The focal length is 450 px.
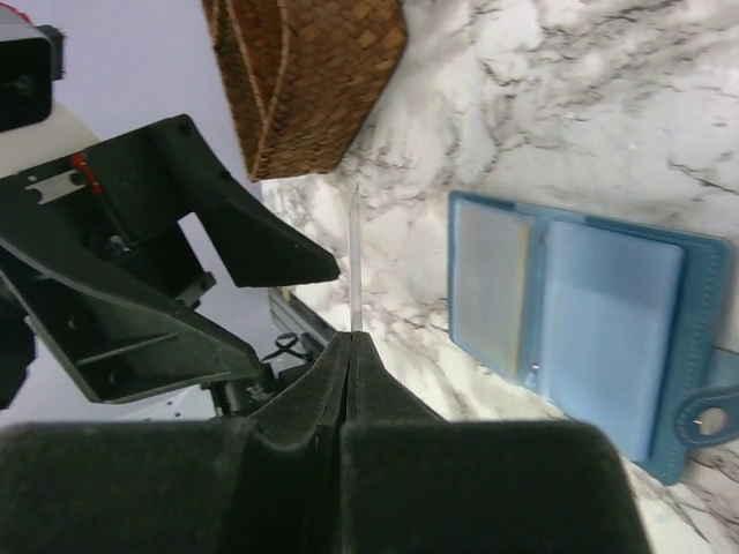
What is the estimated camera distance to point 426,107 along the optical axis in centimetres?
28.9

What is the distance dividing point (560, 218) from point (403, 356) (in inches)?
8.53

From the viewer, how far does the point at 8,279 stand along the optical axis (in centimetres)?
17.0

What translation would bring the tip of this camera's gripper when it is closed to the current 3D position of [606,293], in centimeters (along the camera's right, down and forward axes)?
(10.4, -1.4, 3.9)

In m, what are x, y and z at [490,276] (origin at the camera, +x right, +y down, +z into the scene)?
(0.065, -0.002, 0.251)

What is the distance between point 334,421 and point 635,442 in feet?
0.554

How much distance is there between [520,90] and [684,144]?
3.31 inches

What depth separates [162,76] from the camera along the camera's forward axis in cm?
65.3

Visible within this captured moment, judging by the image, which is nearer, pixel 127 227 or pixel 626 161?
pixel 626 161

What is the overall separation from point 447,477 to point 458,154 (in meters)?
0.259

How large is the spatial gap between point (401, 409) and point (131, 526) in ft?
0.186

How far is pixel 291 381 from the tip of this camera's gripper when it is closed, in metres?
0.413

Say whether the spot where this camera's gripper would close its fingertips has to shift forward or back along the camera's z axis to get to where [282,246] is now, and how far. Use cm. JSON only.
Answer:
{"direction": "forward", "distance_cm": 8.6}

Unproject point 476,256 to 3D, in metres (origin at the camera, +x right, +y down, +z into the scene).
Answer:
(0.059, -0.013, 0.260)

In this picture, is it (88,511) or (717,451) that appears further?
(717,451)

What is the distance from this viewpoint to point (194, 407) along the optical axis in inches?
19.16

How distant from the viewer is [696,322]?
0.523 ft

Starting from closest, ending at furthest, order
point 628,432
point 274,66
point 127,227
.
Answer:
1. point 628,432
2. point 127,227
3. point 274,66

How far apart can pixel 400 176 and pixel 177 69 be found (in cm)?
50.3

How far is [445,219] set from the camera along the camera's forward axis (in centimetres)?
29.7

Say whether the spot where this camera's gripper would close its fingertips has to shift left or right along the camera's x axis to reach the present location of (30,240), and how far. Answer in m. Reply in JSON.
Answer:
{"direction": "left", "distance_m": 0.121}

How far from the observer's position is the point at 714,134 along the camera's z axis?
0.493ft

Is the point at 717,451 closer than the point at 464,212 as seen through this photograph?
Yes

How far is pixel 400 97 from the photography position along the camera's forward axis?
313 millimetres

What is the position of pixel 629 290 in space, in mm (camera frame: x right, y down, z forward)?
(102, 4, 178)

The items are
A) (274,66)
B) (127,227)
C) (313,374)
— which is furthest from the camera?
(274,66)

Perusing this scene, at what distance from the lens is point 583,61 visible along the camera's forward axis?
18.6 cm
